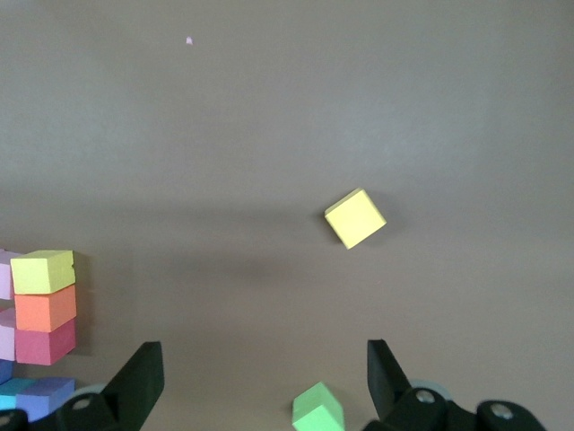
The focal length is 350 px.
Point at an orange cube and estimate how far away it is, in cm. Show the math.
Pixel: (42, 313)
Edges: (43, 294), (49, 331)
Size in pixels = √((49 − 43)² + (331 − 294)²) = 37 px
Actual size ≈ 6.2 cm
Distance from the camera = focal length × actual size / size in pixels = 350 × 6.2 / 37 = 58.6 cm
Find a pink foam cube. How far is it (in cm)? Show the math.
Pixel: (39, 347)
Edges: (44, 332), (50, 364)
Size in pixels = √((50 − 44)² + (364 − 332)²) = 33 px
Actual size ≈ 5.5 cm
Distance from the camera = focal length × actual size / size in pixels = 350 × 5.5 / 33 = 58.3 cm
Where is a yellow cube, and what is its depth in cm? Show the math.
Pixel: (353, 217)
Edges: (335, 231), (373, 205)
Size in pixels = √((373 − 335)² + (231 − 205)²) = 46 px
Actual size ≈ 6.5 cm
Distance from the camera = focal length × actual size / size in pixels = 350 × 6.5 / 46 = 49.5 cm
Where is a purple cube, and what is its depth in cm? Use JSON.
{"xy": [40, 399], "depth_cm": 57.8}
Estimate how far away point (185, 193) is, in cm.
57.1
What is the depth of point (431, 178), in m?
0.53
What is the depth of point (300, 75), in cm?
53.1
